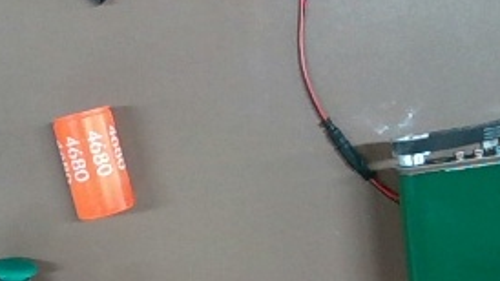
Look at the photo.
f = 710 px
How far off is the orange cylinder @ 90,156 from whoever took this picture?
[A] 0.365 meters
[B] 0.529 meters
B
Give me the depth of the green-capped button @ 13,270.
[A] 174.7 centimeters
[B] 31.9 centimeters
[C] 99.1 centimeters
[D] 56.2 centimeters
D
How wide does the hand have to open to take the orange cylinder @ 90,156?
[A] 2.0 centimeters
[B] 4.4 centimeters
B
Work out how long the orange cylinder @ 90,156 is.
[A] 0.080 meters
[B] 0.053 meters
A
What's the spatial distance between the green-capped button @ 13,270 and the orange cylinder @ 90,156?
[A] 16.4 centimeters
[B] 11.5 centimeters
B
